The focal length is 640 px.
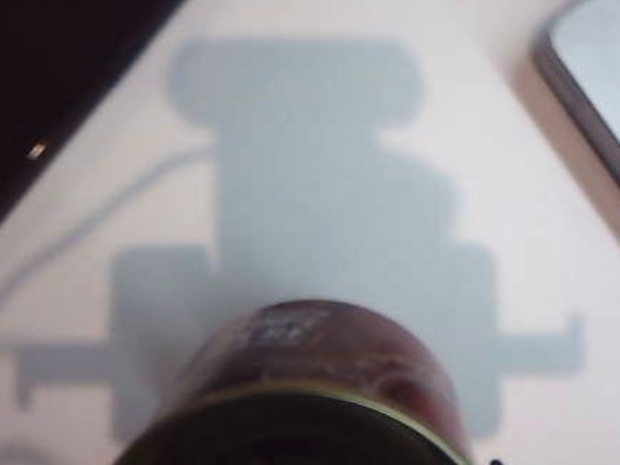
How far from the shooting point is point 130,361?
22.7cm

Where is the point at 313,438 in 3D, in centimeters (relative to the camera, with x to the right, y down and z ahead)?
(0.0, 2.4, 7.6)

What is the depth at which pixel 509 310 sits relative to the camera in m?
0.22

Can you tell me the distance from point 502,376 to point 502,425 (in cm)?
1.7

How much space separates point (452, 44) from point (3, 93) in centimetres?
15.3

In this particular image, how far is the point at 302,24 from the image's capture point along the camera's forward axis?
23.2cm

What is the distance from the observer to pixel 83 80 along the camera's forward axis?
0.23 metres

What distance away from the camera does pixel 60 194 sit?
23.2 cm

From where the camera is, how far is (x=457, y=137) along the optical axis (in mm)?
226

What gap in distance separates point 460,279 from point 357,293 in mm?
36

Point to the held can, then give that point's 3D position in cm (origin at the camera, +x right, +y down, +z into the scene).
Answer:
(317, 421), at (0.1, 2.2, 7.6)

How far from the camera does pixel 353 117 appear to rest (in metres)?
0.23

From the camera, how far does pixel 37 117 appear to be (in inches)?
8.87

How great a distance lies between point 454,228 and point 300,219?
0.05m

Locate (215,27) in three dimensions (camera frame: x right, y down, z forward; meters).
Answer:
(-0.033, -0.072, 0.233)
